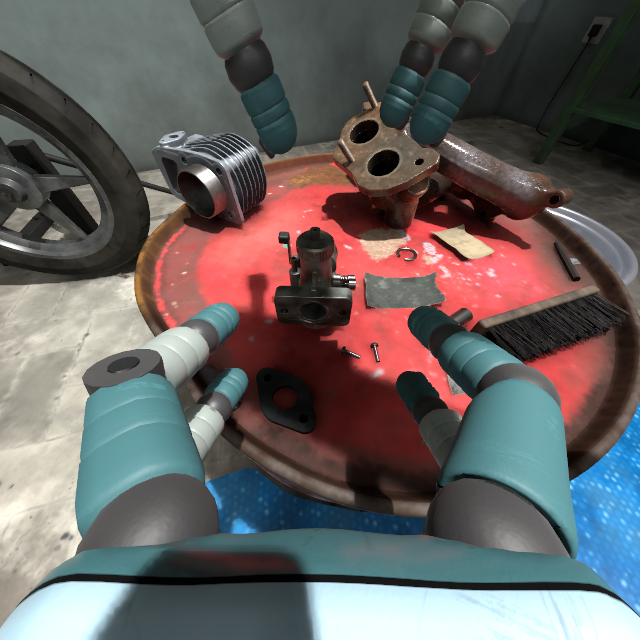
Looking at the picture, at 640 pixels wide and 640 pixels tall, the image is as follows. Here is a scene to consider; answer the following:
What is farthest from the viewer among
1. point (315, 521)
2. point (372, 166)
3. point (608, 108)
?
point (608, 108)

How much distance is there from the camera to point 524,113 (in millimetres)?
1581

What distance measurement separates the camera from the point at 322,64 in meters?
1.14

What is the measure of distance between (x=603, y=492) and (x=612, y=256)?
49.9 cm

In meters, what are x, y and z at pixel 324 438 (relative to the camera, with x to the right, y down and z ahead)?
(0.004, 0.093, 0.196)

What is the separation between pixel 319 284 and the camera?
8.12 inches

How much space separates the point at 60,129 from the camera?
17.73 inches

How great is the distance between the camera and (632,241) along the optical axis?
0.83m

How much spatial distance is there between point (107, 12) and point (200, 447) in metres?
1.42

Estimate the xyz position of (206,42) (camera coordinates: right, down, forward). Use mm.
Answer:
(-427, -1044, 943)

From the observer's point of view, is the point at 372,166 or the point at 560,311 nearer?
the point at 560,311

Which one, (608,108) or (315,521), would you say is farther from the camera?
(608,108)

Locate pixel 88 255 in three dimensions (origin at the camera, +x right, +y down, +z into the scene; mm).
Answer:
(-599, -167, 649)

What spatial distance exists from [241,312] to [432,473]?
0.23 meters

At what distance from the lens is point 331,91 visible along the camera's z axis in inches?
48.27

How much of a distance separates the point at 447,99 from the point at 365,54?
159.9 centimetres

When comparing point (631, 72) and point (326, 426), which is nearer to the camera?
point (326, 426)

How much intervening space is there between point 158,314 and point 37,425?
44.7cm

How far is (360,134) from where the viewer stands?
0.36m

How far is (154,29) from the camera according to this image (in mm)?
871

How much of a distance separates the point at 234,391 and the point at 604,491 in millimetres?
624

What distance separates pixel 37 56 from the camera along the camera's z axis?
0.81 metres

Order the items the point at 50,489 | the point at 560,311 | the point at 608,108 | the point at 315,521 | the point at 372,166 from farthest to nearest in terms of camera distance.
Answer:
the point at 608,108
the point at 50,489
the point at 315,521
the point at 372,166
the point at 560,311
